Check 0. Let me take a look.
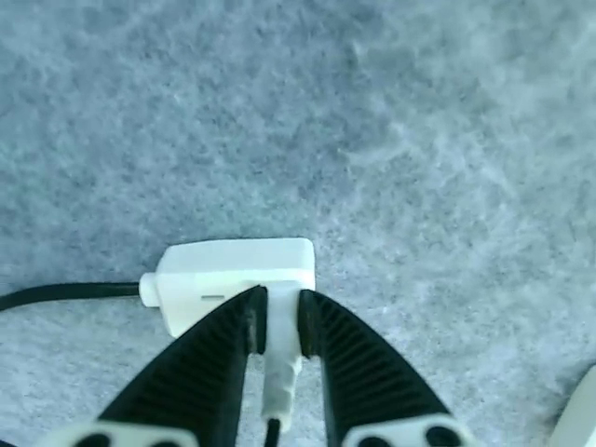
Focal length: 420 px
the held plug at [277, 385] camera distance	11 centimeters
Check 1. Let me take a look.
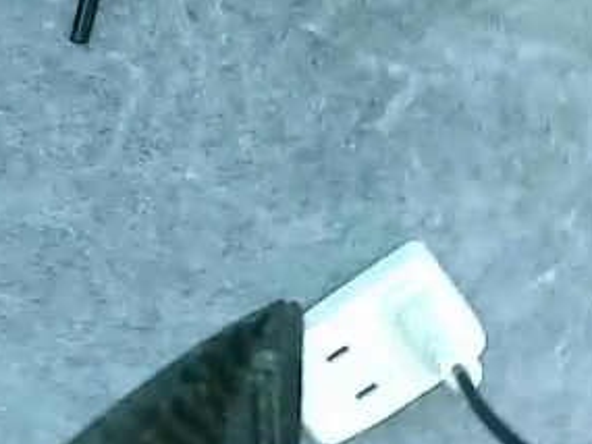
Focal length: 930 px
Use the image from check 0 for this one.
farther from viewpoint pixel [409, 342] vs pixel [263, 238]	pixel [409, 342]
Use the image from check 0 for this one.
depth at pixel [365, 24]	10 centimeters
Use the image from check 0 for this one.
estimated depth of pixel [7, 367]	17 centimeters
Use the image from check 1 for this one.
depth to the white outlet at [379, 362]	22 centimeters
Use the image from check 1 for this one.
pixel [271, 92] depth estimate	23 centimeters
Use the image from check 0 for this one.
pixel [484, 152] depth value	11 centimeters
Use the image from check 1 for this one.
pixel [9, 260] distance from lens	25 centimeters
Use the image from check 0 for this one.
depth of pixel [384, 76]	10 centimeters
